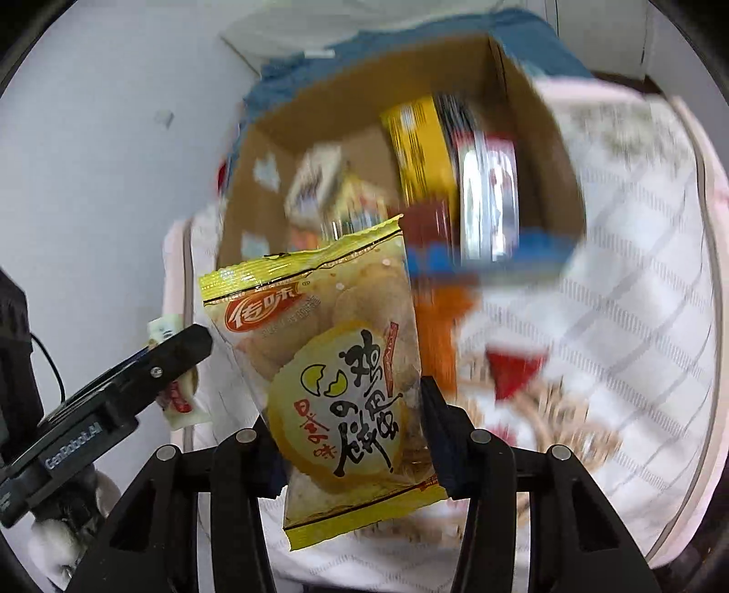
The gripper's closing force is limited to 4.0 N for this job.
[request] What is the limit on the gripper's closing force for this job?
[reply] The closing force is limited to 4.0 N.
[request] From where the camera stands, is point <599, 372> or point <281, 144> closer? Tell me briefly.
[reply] Pretty sure it's point <599, 372>.
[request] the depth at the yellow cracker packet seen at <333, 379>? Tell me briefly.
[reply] Close to 0.081 m.
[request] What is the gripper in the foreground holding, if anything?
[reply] It is holding a yellow and clear snack packet with Chinese writing on it.
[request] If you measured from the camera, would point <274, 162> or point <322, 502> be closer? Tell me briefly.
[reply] point <322, 502>
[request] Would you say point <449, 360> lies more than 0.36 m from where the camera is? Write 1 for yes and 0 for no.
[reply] 0
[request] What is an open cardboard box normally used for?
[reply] It is normally used for storing or carrying things.
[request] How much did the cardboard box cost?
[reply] The photo doesn't show what the box cost, so I can't tell.
